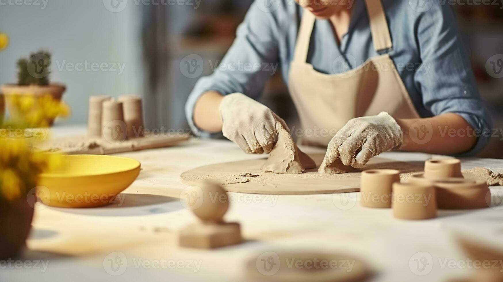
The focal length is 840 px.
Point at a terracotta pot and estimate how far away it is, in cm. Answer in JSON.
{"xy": [414, 201], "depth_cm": 136.8}
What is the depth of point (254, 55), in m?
2.363
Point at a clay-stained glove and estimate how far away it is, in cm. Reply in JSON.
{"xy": [363, 141], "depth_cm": 172.2}
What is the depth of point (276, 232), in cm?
133.0
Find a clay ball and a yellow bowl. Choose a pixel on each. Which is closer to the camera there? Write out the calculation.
Clay ball: pixel (208, 202), depth: about 124.1 cm
Yellow bowl: pixel (87, 181), depth: about 139.6 cm
Comparison: 124.1 < 139.6
Closer to the camera: clay ball
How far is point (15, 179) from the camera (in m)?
1.178
